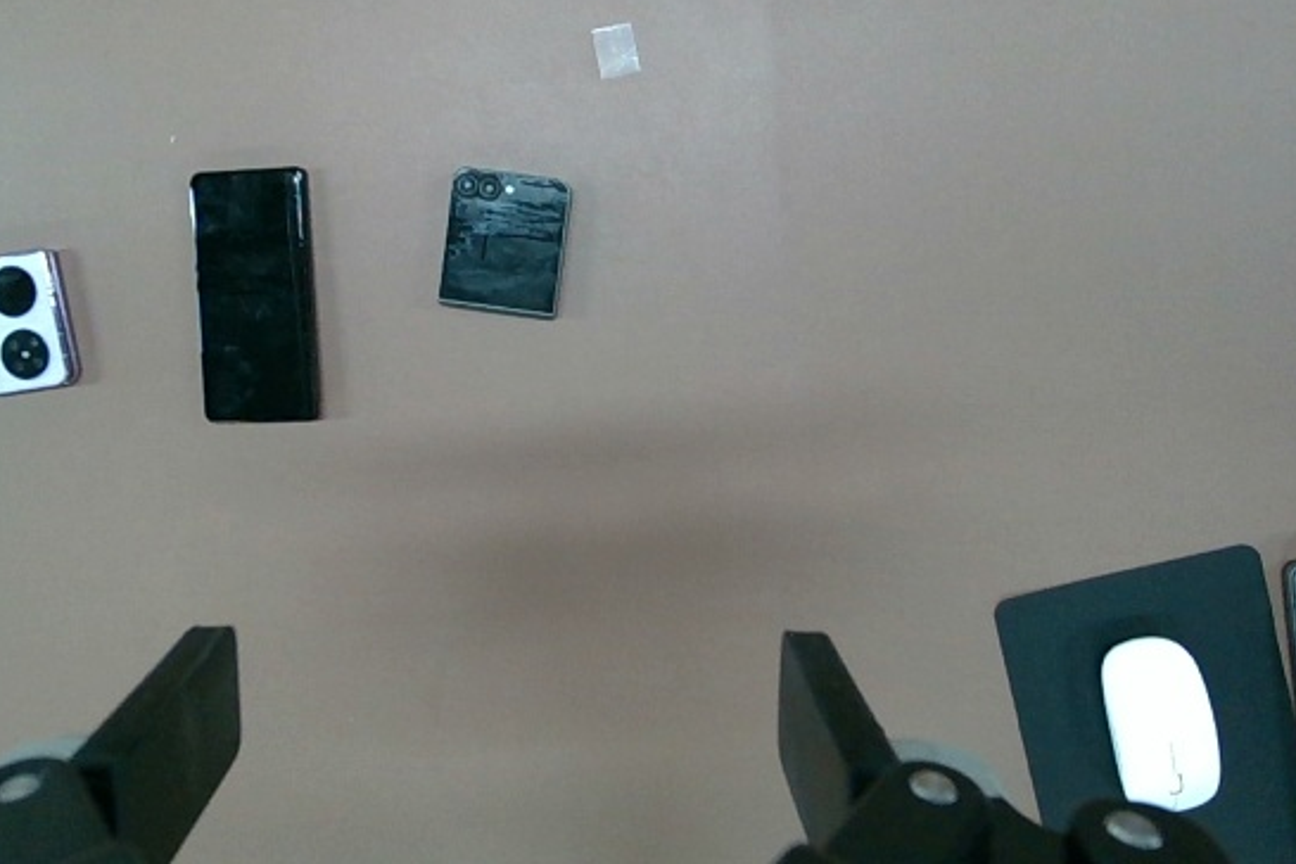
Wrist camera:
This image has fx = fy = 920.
Question: What's the length of the vector from the lilac-white phone seen at x=5, y=326 to the small squarish black phone seen at x=509, y=240?
Answer: 32.0 centimeters

Question: What's the length of the vector from the long slim black phone seen at x=255, y=290 to the white mouse seen at x=1159, y=713?
Answer: 60.1 centimeters

Question: How far should the jaws open to grab the small squarish black phone seen at x=509, y=240?
Answer: 7.0 centimeters

